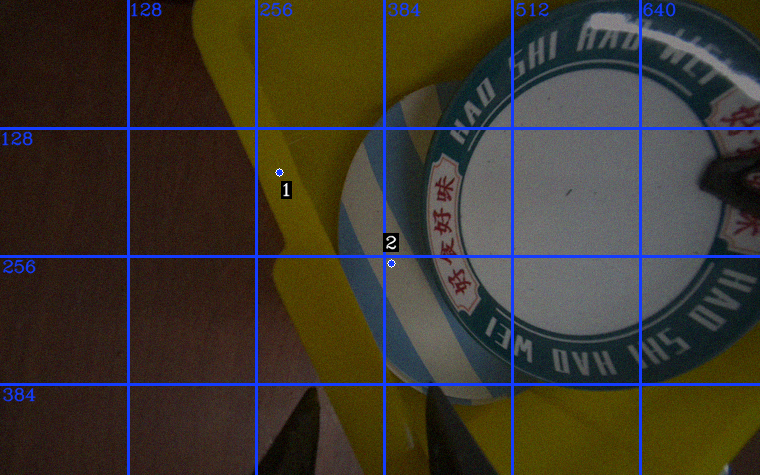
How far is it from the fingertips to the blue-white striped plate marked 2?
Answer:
83 millimetres
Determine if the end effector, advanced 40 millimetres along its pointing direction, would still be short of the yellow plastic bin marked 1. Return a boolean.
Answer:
false
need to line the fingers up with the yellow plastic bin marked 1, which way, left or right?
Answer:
left
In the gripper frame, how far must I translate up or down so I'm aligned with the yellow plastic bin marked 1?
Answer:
70 millimetres up
